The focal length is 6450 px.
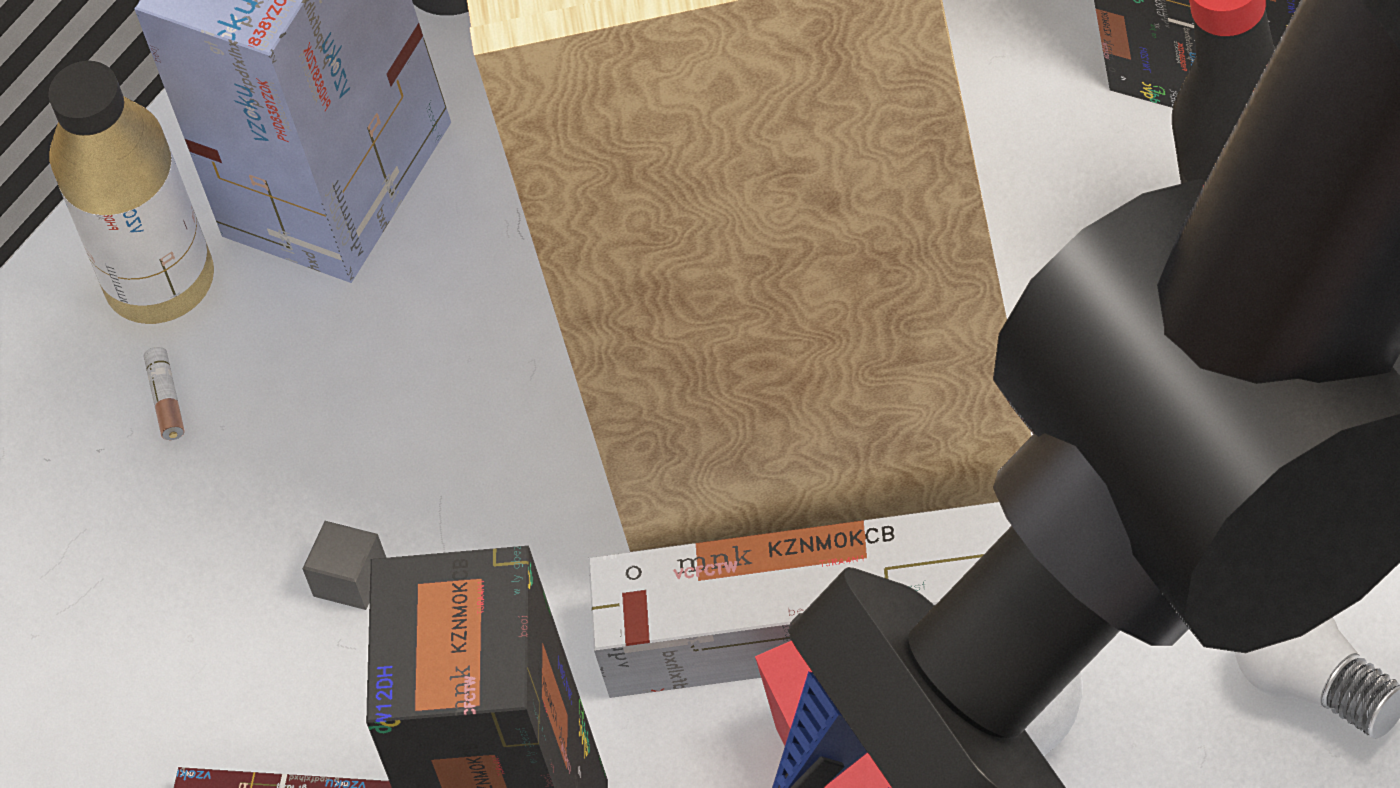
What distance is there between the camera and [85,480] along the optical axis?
9.201ft

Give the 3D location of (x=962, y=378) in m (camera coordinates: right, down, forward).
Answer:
(0.107, -0.006, 2.627)

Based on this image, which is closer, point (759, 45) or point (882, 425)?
point (759, 45)

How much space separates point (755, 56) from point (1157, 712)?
384mm

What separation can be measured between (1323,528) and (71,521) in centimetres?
80.0

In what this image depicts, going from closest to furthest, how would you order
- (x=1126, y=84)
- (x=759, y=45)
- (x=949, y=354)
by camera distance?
1. (x=759, y=45)
2. (x=949, y=354)
3. (x=1126, y=84)

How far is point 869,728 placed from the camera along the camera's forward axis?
2213 mm

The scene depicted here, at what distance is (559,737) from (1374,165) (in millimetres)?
592

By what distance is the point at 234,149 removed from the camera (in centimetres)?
278.5

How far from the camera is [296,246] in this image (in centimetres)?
283.5

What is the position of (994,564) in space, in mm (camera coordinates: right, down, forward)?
(101, 58, 2203)

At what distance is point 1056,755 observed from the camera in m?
2.655

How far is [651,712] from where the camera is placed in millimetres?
2696

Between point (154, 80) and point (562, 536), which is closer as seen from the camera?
point (562, 536)

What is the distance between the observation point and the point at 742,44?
2422mm

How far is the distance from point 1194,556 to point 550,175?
1.420ft

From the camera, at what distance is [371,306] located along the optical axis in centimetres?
283.1

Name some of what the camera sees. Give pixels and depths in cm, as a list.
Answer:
- bottle (126, 198): 276.6 cm
- battery (164, 393): 281.0 cm
